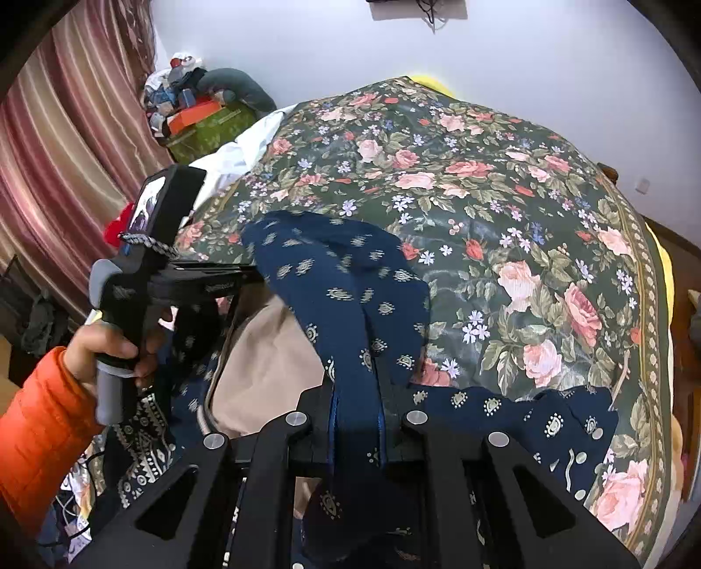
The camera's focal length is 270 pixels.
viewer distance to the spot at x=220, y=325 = 23.5 cm
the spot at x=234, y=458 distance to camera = 6.1 cm
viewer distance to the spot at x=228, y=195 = 44.7 cm
